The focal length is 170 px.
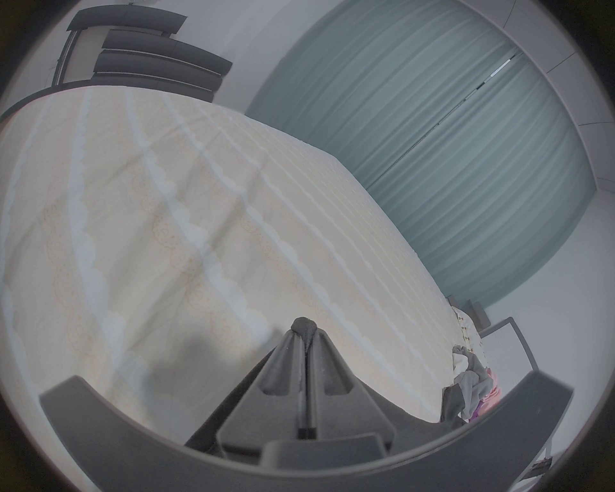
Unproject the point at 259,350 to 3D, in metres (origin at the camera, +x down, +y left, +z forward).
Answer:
(0.072, 0.032, 0.100)

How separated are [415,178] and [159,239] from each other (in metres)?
1.50

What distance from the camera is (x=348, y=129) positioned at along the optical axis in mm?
1226

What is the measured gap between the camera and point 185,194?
5.05 inches

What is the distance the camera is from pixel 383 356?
0.583 feet

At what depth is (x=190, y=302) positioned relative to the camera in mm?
89

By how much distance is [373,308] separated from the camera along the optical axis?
0.746 feet

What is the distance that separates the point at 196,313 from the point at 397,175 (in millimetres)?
1478

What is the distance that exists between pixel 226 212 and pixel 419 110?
160.6 centimetres

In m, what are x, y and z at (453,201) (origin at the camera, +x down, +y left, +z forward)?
(-0.354, -1.171, 1.024)

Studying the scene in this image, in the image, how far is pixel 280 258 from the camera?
0.543 feet

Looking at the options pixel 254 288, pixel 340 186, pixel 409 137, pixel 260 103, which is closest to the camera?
pixel 254 288

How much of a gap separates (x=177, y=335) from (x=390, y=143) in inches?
61.12

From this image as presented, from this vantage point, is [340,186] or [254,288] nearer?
[254,288]

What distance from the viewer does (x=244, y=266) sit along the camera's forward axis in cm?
13.2

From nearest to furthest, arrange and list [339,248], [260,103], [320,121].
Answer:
[339,248] → [320,121] → [260,103]

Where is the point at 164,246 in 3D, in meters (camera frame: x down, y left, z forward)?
(0.001, 0.098, 0.093)

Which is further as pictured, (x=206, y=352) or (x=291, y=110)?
(x=291, y=110)

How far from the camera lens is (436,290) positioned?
2.621 ft

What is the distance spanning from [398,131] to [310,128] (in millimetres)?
782

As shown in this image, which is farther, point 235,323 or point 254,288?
point 254,288

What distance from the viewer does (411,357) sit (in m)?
0.22

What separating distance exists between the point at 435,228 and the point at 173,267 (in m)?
1.58
